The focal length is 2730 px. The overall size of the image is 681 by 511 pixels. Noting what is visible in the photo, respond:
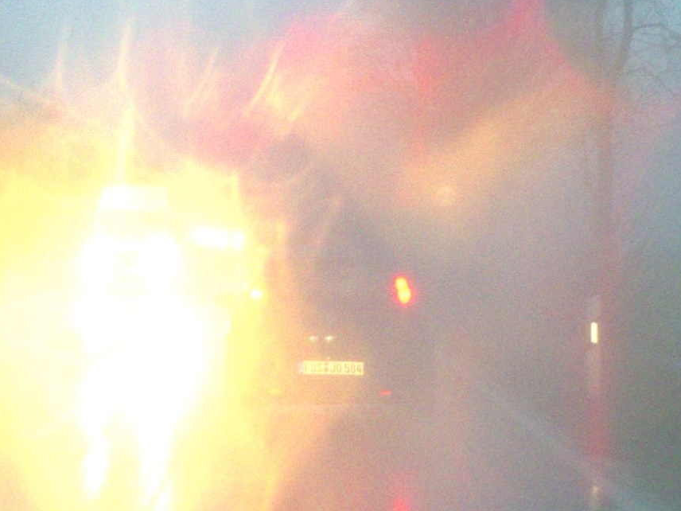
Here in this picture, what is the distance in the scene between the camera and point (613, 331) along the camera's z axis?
24.5 metres

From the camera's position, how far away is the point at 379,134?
57270 mm

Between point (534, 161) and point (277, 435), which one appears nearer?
point (277, 435)

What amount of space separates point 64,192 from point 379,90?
6.96 m

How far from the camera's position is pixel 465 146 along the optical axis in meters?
57.3

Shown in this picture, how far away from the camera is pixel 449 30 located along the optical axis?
2252 inches

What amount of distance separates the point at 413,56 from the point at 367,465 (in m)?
37.3

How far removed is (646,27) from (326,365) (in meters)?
24.5

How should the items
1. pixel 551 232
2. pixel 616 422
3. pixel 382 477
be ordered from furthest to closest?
pixel 551 232 → pixel 616 422 → pixel 382 477

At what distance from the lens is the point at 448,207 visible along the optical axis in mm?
57405

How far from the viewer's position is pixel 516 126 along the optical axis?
57.3 m

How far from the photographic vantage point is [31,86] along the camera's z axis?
2261 inches

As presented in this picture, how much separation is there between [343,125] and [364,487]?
37.1m

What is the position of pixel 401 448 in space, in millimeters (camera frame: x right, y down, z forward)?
(457, 1432, 20356)

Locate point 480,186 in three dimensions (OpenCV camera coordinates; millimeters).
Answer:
(2949, -1429, 57301)

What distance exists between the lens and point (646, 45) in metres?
44.4

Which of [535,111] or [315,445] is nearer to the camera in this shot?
[315,445]

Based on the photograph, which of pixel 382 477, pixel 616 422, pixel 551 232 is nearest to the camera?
pixel 382 477

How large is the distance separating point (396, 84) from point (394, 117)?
26.6 inches

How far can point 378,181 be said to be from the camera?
5743 cm

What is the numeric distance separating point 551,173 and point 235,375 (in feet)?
123

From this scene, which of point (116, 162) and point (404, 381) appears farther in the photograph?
point (116, 162)

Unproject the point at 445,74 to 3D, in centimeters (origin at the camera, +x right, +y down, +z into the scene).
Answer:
(220, -379, 5732)
